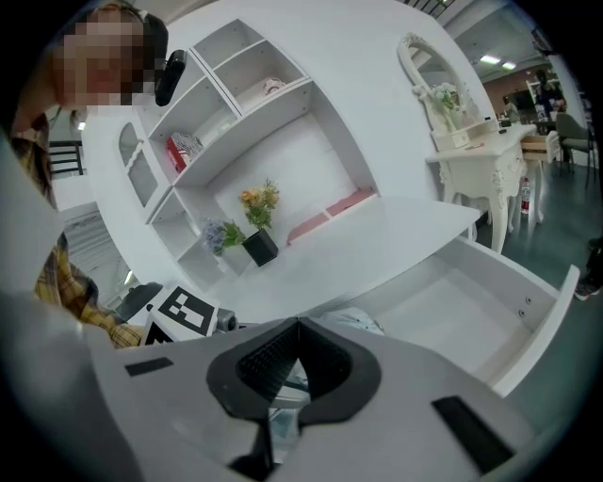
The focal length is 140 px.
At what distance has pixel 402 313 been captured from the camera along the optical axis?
23.0cm

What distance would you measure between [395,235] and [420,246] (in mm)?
65

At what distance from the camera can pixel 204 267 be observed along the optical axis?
0.72 meters

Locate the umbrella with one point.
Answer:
(350,321)

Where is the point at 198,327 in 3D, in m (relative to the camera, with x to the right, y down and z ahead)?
(-0.101, 0.081, 0.108)

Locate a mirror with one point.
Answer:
(452, 114)

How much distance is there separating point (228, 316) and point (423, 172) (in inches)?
41.38

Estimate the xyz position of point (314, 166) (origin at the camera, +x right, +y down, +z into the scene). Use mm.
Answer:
(59, -386, 650)

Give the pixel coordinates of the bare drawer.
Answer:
(462,293)

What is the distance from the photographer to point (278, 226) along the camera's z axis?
75.4 centimetres

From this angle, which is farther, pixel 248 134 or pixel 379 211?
pixel 248 134

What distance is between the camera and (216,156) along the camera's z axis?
0.49m

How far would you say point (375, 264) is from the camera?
220 mm

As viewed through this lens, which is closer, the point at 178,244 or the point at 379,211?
the point at 379,211

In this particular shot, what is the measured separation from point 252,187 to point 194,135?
47.9 centimetres

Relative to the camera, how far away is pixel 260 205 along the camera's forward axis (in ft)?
1.54

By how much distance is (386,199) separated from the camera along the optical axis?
0.43 meters

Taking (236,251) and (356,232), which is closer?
(356,232)

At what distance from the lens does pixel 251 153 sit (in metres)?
0.62

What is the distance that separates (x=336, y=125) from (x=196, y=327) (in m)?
0.67
